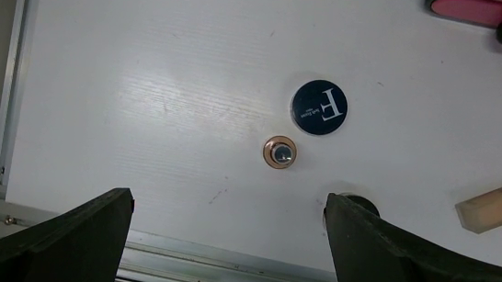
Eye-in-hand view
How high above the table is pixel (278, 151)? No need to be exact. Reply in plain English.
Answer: Relative to the table, the height of pixel (278, 151) is 5 centimetres.
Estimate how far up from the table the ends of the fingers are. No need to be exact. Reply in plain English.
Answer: The fingertips are 29 centimetres off the table.
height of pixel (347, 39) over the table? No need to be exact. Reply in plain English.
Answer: Measured up from the table, pixel (347, 39) is at 0 centimetres.
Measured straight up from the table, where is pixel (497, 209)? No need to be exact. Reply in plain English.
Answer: Measured up from the table, pixel (497, 209) is at 3 centimetres.
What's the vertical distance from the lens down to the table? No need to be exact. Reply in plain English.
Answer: The camera is 44 centimetres above the table.
